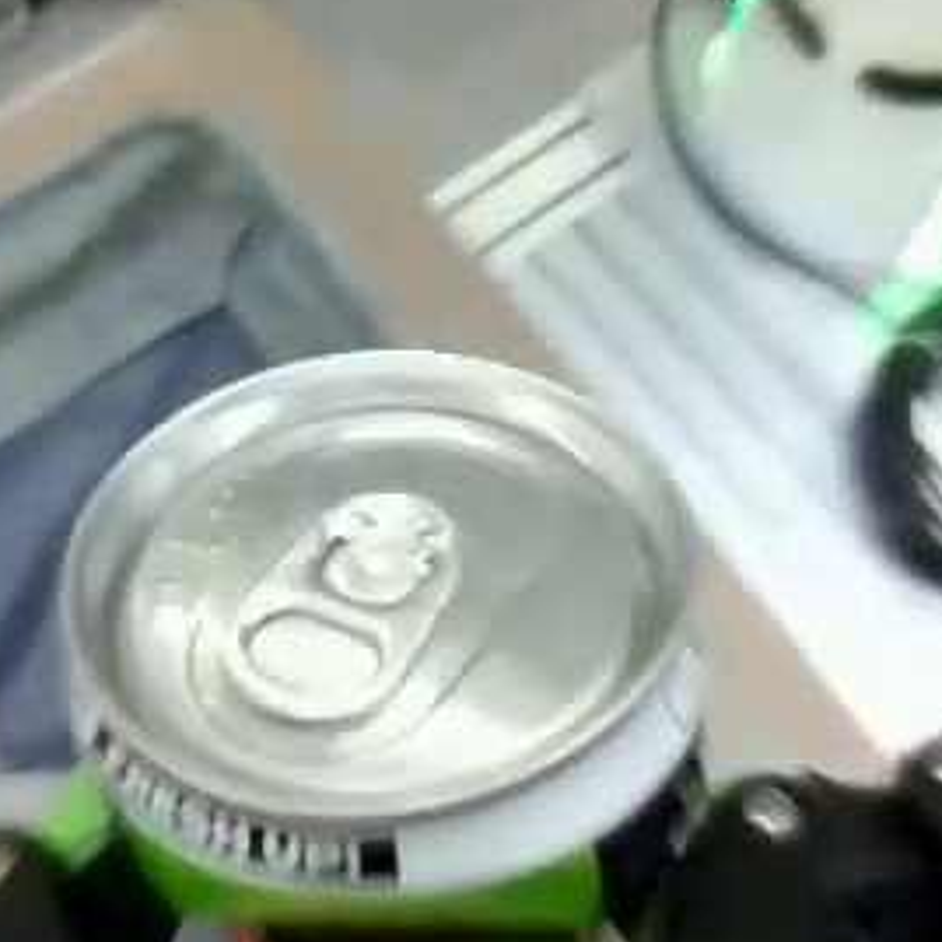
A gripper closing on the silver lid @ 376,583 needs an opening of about 56 mm.
